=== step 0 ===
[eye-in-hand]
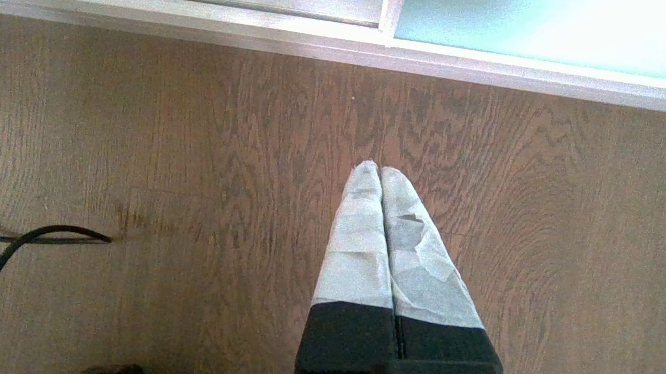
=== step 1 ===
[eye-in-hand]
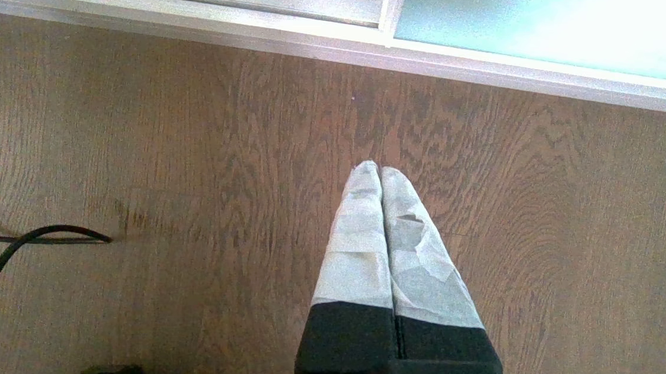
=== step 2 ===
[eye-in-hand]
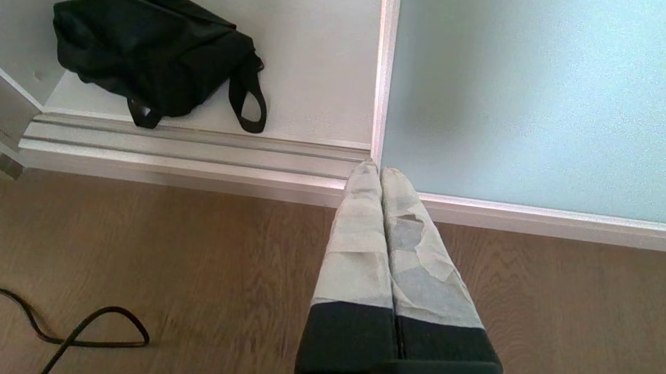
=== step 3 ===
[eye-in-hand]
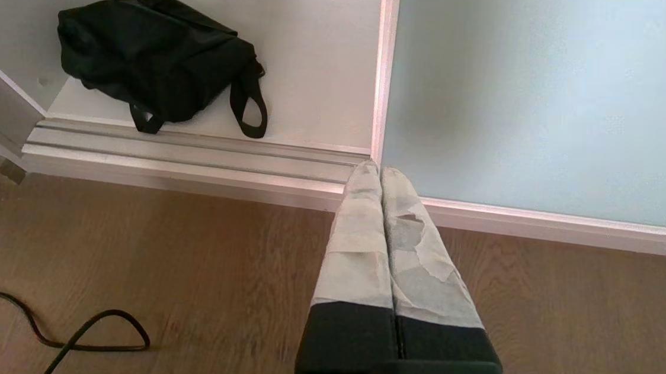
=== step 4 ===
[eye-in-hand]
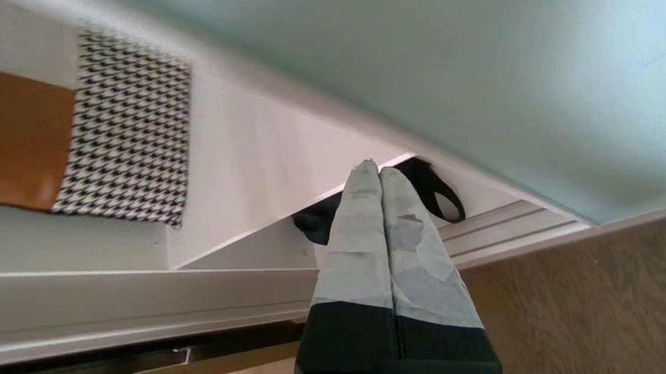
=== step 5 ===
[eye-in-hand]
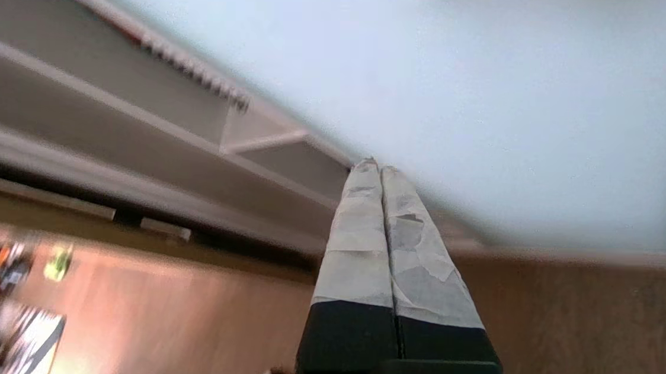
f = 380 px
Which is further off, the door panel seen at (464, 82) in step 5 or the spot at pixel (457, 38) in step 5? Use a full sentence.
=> Depth comparison of the door panel seen at (464, 82) in step 5 and the spot at pixel (457, 38) in step 5: the farther is the door panel seen at (464, 82) in step 5.
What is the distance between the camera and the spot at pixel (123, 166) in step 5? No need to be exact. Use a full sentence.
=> Measured from the camera, the spot at pixel (123, 166) in step 5 is 671 millimetres away.
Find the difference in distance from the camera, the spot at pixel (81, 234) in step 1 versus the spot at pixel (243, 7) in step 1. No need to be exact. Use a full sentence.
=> The depth of the spot at pixel (81, 234) in step 1 exceeds that of the spot at pixel (243, 7) in step 1 by 88 millimetres.
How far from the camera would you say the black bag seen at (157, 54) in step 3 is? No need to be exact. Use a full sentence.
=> In camera coordinates, the black bag seen at (157, 54) in step 3 has a depth of 780 millimetres.
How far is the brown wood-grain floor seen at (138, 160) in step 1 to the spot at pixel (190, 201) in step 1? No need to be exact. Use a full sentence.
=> The straight-line distance between the brown wood-grain floor seen at (138, 160) in step 1 and the spot at pixel (190, 201) in step 1 is 99 millimetres.
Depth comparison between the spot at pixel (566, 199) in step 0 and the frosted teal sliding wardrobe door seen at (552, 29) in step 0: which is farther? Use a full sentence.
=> Measured from the camera, the farther of the spot at pixel (566, 199) in step 0 and the frosted teal sliding wardrobe door seen at (552, 29) in step 0 is the spot at pixel (566, 199) in step 0.
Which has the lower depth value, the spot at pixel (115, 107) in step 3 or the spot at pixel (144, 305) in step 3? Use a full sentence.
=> Weighing the spot at pixel (115, 107) in step 3 against the spot at pixel (144, 305) in step 3 for camera distance, the nearer is the spot at pixel (144, 305) in step 3.
